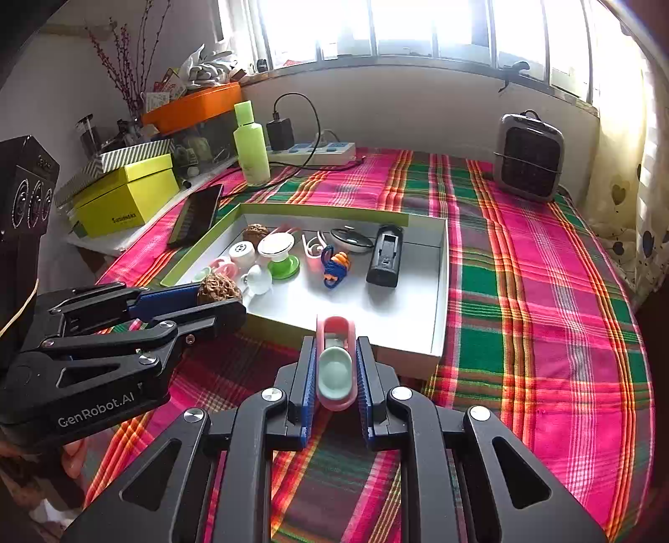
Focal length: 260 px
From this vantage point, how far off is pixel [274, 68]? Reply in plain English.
The depth is 0.500 metres.
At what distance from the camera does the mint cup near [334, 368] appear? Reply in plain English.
0.104 metres from the camera.
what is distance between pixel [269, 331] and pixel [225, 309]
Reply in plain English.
They're about 0.058 metres apart.
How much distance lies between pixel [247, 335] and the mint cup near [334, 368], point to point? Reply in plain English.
Somewhere around 0.119 metres.
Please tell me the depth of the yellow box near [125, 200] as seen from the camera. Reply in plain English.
The depth is 0.366 metres.
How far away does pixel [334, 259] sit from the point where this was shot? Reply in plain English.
The camera is 0.222 metres from pixel [334, 259].
